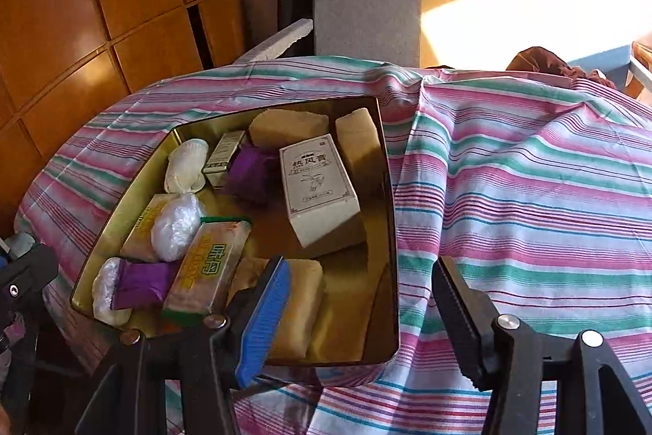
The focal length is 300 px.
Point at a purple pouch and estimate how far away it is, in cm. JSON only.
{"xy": [143, 284], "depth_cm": 19.2}
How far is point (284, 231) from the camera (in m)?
0.274
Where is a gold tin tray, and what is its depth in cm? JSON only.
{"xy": [360, 276], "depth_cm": 23.0}
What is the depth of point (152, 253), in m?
0.229
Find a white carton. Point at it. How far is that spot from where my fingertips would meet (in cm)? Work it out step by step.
Where the fingertips would meet: pixel (362, 264), depth ≈ 12.9 cm
White carton: pixel (324, 215), depth ≈ 21.8 cm
Forward = object depth - fingertip depth = 21.8 - 12.9 = 8.9 cm
Right of the fingertips ≈ -2.7 cm
Down from the fingertips ≈ -1.1 cm
Straight-line distance = √(forward² + right² + down²) = √(8.9² + (-2.7)² + (-1.1)²) = 9.4 cm
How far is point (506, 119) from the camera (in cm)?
37.7
